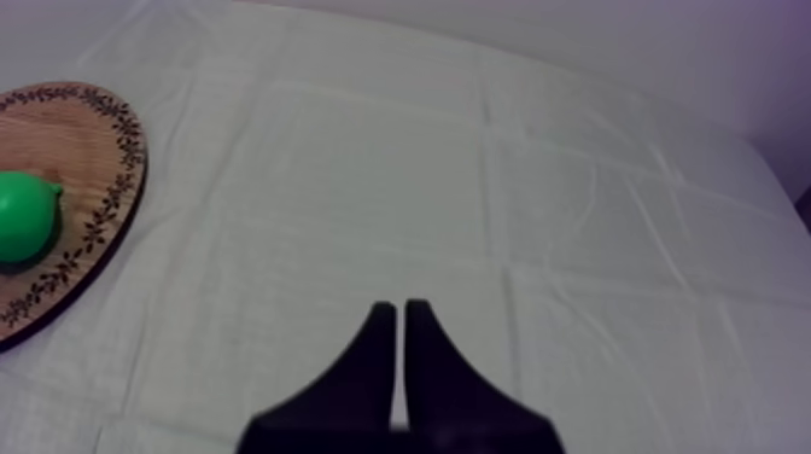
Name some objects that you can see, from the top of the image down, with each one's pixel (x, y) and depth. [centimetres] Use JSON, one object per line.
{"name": "round wooden board", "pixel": [82, 138], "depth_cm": 34.3}
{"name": "green balloon", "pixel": [28, 202], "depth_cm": 24.2}

